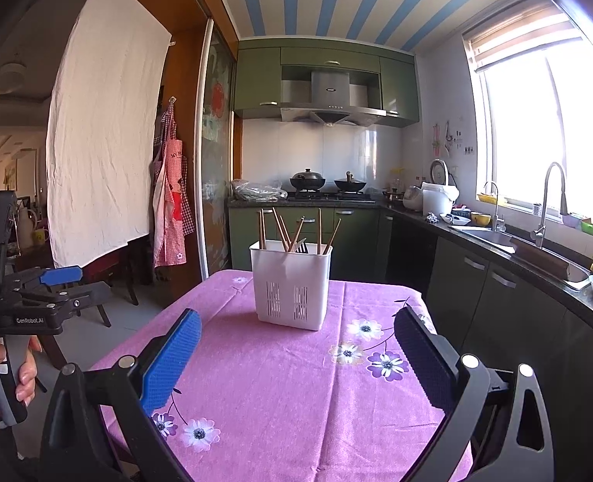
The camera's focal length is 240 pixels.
Camera distance of the surface at (451, 70)? Give it in feet.
roughly 4.2 feet
Camera distance of the surface at (256, 90)? Give it in feet.
roughly 5.9 feet
Camera distance of the surface at (467, 224)? Give it in feet.
roughly 3.7 feet
Camera distance of the surface at (487, 192)? Give it in feet.
roughly 4.3 feet
Camera distance of the surface at (397, 162)? Give it in feet.
roughly 7.8 feet
Camera distance of the surface at (341, 191)? Give it in feet.
roughly 7.3 feet
